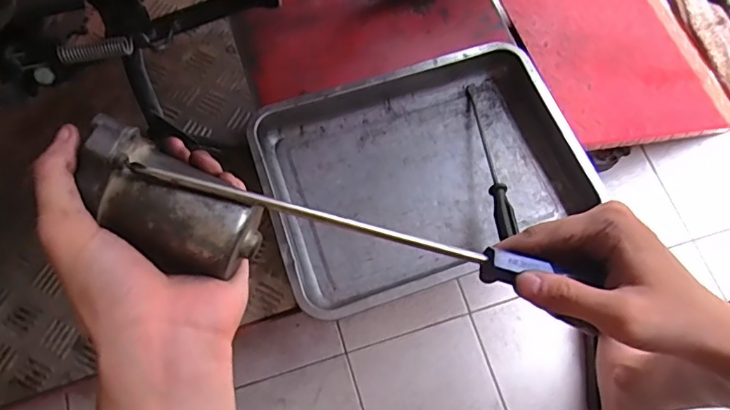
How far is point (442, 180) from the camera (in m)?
0.638
